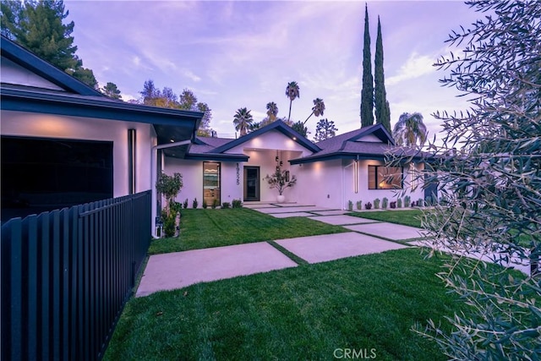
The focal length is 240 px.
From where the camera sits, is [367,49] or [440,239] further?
[367,49]

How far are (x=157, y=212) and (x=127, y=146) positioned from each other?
2668 mm

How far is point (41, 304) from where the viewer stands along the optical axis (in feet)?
4.05

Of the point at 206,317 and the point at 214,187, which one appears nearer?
the point at 206,317

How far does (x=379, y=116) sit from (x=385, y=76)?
13.9ft

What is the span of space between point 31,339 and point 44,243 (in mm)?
449

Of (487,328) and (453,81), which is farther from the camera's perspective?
(453,81)

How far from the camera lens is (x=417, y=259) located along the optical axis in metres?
4.55

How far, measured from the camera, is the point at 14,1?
2072cm

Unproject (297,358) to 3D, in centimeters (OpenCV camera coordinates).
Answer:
(24, 157, 211)

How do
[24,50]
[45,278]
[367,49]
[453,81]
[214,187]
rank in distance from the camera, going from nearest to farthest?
[45,278] → [453,81] → [24,50] → [214,187] → [367,49]

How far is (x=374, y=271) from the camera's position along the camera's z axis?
395 cm

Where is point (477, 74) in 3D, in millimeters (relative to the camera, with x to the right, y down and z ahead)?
(1397, -714, 1610)

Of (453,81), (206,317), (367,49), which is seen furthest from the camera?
(367,49)

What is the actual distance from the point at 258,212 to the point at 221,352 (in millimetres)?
8884

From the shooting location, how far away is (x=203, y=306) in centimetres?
291

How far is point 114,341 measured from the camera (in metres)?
2.32

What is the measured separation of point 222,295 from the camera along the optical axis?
3.18 meters

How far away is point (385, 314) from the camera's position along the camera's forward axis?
2744 millimetres

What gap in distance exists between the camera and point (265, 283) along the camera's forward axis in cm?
352

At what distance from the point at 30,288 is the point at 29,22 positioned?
30063 millimetres

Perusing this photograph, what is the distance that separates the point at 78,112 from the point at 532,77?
6.07m

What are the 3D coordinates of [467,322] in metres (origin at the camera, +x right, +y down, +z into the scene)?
(1.04, 0.75, 1.26)
